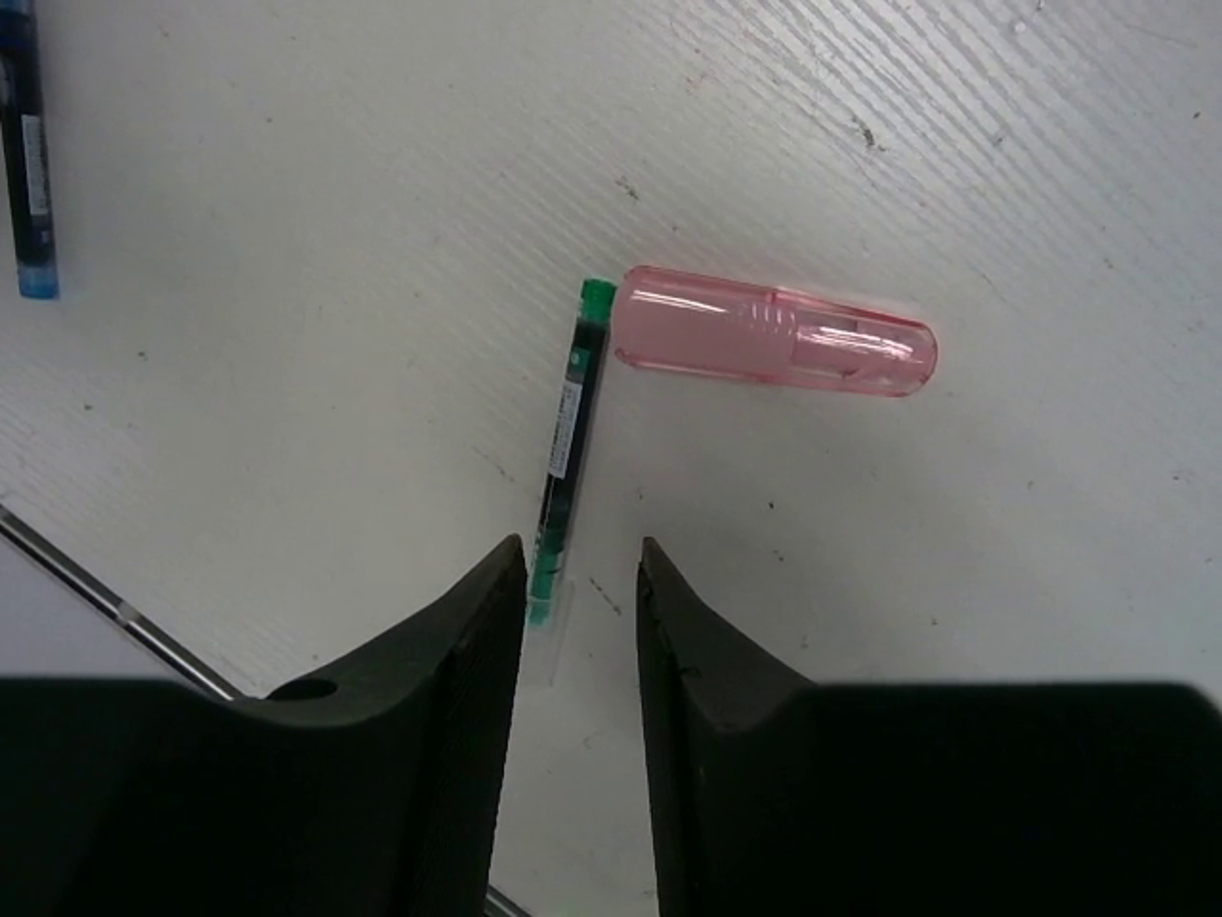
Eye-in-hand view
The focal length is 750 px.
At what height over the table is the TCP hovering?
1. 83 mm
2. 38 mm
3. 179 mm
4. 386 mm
1
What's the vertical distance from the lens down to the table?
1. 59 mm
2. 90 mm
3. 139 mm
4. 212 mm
4
